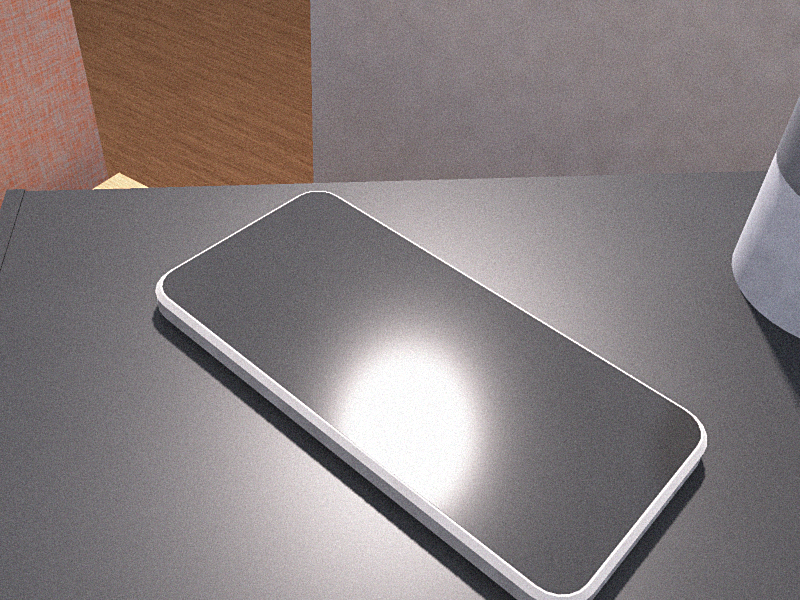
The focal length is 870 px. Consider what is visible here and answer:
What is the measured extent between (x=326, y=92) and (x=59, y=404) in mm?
933

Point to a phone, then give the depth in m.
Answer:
(440,393), 0.219 m

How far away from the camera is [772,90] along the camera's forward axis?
0.790 m

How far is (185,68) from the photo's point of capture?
2.435m

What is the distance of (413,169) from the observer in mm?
1098

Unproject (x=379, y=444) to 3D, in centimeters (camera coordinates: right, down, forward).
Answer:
(-0.5, 3.4, 20.6)

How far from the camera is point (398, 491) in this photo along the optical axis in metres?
0.199

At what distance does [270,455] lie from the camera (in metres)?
0.212

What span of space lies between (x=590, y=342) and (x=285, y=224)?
0.097m

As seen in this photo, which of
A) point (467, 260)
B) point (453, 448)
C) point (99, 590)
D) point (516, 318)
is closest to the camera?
point (99, 590)

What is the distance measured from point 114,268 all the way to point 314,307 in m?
0.065

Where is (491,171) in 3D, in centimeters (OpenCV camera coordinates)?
(10.9, -15.2, 102.9)

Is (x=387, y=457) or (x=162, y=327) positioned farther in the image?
(x=162, y=327)

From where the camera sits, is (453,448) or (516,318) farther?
(516,318)

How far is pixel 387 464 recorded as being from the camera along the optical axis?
0.202 metres

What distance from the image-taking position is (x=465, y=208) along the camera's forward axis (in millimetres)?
287

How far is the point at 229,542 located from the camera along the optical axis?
195mm

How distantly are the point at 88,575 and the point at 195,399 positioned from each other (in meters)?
0.052
